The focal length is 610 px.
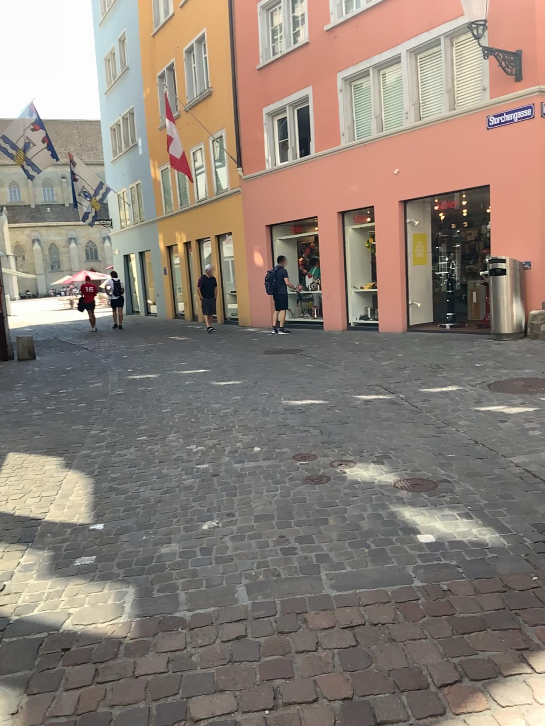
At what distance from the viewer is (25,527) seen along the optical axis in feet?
11.2

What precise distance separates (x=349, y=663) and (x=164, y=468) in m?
2.51

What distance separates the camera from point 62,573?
2828 mm

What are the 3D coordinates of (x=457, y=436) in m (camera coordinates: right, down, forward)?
(1.36, 0.56, 4.50)

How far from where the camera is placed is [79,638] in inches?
89.7

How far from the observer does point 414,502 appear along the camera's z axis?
10.9ft

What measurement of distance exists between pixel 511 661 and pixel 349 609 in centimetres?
59

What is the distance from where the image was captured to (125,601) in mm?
2504

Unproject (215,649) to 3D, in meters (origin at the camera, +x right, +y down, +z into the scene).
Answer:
(-0.20, 1.01, 2.12)

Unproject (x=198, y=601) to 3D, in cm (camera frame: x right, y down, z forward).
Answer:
(-30, 97, 244)

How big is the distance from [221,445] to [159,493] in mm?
1070

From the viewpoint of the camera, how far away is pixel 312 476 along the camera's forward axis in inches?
152

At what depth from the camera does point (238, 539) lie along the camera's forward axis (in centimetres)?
299

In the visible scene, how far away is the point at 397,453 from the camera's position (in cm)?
417

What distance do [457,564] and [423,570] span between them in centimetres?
16

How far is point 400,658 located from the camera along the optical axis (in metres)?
1.99

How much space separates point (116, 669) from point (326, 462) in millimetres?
2268
